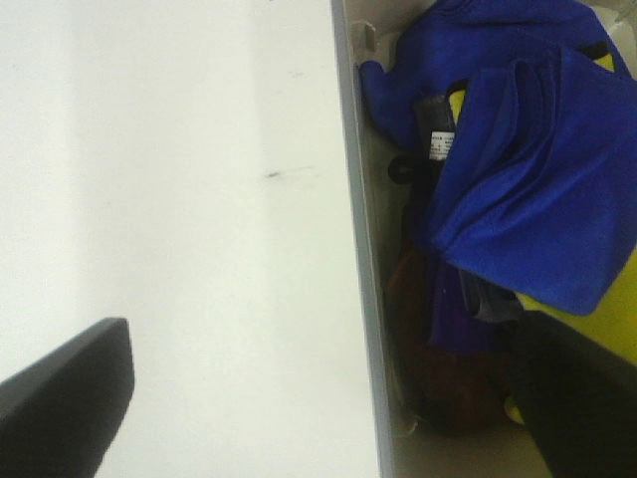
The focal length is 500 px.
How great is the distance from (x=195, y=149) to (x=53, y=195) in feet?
0.44

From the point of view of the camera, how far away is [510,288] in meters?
0.28

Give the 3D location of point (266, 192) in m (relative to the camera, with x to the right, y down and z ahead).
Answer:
(-0.045, -0.025, 0.426)

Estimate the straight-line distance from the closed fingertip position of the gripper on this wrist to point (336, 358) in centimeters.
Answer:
30.2

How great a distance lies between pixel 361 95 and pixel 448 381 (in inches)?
8.89

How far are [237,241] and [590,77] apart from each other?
285 millimetres

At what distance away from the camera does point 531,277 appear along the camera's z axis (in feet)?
0.90

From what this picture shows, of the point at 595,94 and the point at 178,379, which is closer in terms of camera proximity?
the point at 595,94

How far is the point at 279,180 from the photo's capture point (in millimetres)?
426

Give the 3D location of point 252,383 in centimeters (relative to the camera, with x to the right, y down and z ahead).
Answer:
(-5.5, 13.5, 41.5)

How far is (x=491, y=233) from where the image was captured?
0.28 meters

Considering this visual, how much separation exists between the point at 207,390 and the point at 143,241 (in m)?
0.14

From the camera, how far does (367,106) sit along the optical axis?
1.298ft

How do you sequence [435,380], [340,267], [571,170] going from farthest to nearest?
[340,267]
[435,380]
[571,170]

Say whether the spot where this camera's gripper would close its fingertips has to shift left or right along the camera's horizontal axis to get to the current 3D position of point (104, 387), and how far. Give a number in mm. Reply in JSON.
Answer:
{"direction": "left", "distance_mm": 45}

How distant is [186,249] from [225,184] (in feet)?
0.21

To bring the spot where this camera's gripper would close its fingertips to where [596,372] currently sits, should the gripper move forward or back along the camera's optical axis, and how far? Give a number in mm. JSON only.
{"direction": "back", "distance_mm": 31}

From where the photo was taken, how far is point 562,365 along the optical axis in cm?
9.9

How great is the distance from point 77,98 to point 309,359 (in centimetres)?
30.7

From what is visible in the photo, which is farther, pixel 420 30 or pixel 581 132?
pixel 420 30

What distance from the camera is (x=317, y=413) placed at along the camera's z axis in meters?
0.41

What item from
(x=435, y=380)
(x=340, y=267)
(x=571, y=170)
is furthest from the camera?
(x=340, y=267)

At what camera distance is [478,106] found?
0.31 m

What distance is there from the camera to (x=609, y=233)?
28.7 centimetres

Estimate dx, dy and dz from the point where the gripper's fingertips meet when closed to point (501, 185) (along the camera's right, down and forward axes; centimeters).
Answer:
(10.2, -5.2, 16.1)

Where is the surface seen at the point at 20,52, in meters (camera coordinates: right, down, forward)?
(-0.270, -0.153, 0.455)
